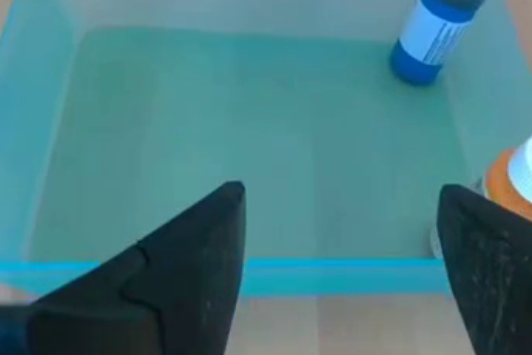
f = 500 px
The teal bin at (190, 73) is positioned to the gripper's left.
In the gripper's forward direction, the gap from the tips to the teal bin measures 203 millimetres.
